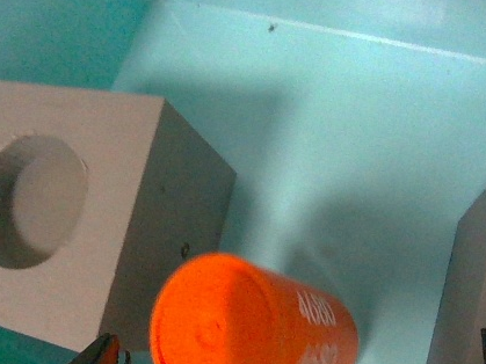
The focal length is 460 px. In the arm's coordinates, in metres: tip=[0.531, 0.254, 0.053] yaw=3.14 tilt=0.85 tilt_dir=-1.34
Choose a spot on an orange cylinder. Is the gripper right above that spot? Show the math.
Orange cylinder: at (249, 334)
Where the gripper would land: (290, 339)
Gap right in the image ≈ -0.009 m
Gap up in the image ≈ 0.001 m
Image right, in the arm's axes = (cos(yaw), sin(yaw)) = (cos(3.14), sin(3.14)) = (-1.000, 0.002)
Image up, in the arm's axes = (-sin(yaw), cos(yaw)) = (-0.002, -1.000)
Move = gap right × image right + gap up × image up = -0.009 × (-1.000, 0.002) + 0.001 × (-0.002, -1.000) = (0.009, -0.001) m
Goal = tip + move = (0.531, 0.254) + (0.009, -0.001) = (0.540, 0.253) m
Distance to move = √(0.009² + (-0.001)²) = 0.009 m
Lined up (within 0.02 m)? 0.009 < 0.02, so yes
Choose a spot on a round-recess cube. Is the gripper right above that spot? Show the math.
Round-recess cube: at (52, 217)
Where the gripper would land: (290, 339)
Gap right in the image ≈ -0.097 m
Gap up in the image ≈ 0.049 m
Image right, in the arm's axes = (cos(yaw), sin(yaw)) = (cos(3.14), sin(3.14)) = (-1.000, 0.002)
Image up, in the arm's axes = (-sin(yaw), cos(yaw)) = (-0.002, -1.000)
Move = gap right × image right + gap up × image up = -0.097 × (-1.000, 0.002) + 0.049 × (-0.002, -1.000) = (0.097, -0.049) m
Goal = tip + move = (0.531, 0.254) + (0.097, -0.049) = (0.628, 0.205) m
Distance to move = √(0.097² + (-0.049)²) = 0.109 m
Lined up (within 0.02 m)? 0.109 ≥ 0.02, so no
